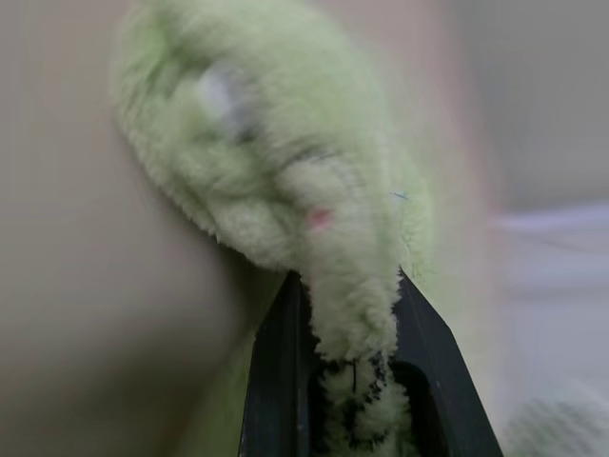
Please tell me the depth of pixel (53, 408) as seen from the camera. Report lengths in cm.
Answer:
Approximately 8.2 centimeters.
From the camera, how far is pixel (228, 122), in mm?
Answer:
Approximately 69 millimeters.
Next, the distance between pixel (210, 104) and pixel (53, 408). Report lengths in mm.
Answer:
Approximately 75 millimeters.
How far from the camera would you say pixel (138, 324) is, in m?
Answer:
Approximately 0.090 meters.
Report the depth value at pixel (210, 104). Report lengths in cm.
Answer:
Approximately 6.9 centimeters.
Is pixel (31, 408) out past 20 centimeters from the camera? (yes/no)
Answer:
No.
